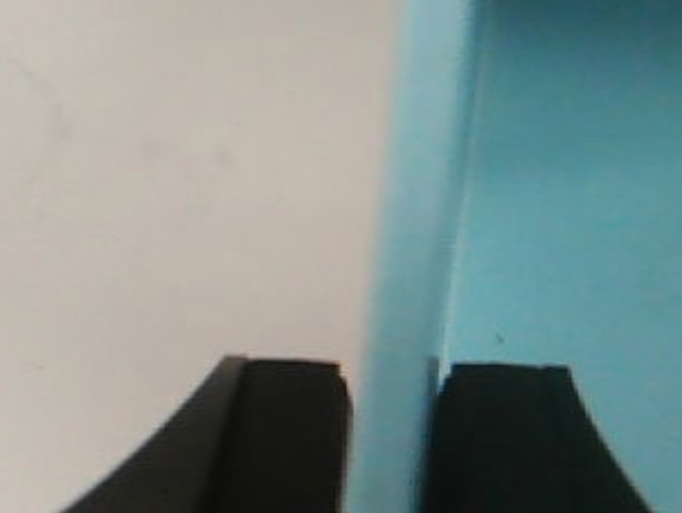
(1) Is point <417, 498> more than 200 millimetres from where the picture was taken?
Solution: no
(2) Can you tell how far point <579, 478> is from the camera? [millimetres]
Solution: Point <579, 478> sits about 93 millimetres away.
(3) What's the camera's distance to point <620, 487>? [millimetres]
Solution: About 93 millimetres from the camera.
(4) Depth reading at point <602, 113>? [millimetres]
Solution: It's roughly 189 millimetres from the lens.
